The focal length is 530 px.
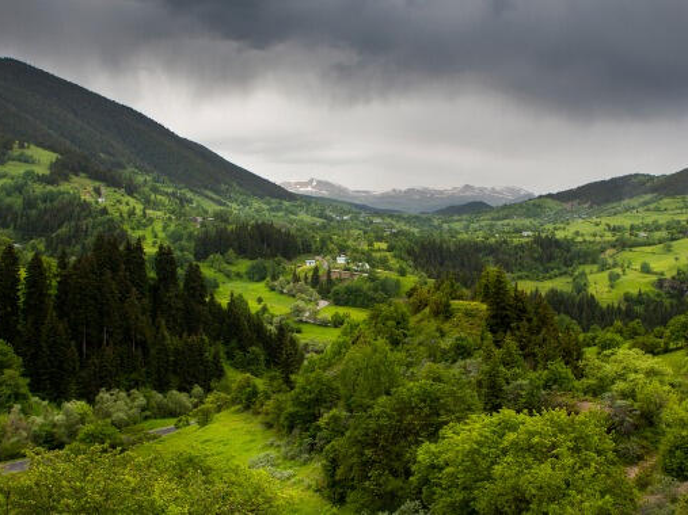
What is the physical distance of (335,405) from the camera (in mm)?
65384

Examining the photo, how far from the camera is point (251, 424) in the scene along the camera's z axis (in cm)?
7859

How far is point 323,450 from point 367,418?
38.2ft

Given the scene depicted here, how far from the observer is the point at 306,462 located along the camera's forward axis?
2349 inches

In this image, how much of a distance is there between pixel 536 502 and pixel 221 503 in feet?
58.7

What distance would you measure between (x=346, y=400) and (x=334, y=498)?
13745 millimetres

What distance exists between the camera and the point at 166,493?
31.9 meters

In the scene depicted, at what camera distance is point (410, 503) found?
38.5m

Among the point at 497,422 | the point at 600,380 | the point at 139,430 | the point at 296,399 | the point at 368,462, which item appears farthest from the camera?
the point at 139,430

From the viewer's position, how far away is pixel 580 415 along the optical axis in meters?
36.7

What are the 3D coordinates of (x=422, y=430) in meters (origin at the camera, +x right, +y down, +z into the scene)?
(6.65, 14.46, 43.70)

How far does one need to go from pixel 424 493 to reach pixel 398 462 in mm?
5892

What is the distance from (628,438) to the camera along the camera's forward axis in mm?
44501

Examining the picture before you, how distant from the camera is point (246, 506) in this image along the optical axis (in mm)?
32670

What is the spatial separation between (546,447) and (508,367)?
24.1 metres

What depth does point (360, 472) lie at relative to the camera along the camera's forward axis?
4458cm

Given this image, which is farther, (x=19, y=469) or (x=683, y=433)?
(x=19, y=469)

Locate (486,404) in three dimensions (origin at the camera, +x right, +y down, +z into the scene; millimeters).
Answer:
(13883, 14330, 50207)

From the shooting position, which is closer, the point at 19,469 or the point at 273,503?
the point at 273,503

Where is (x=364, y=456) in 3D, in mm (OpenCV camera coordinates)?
(1828, 16625, 44290)

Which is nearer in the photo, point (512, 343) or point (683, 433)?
point (683, 433)

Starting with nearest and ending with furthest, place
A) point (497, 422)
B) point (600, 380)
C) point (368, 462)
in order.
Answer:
point (497, 422) → point (368, 462) → point (600, 380)

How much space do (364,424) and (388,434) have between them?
2.42 meters
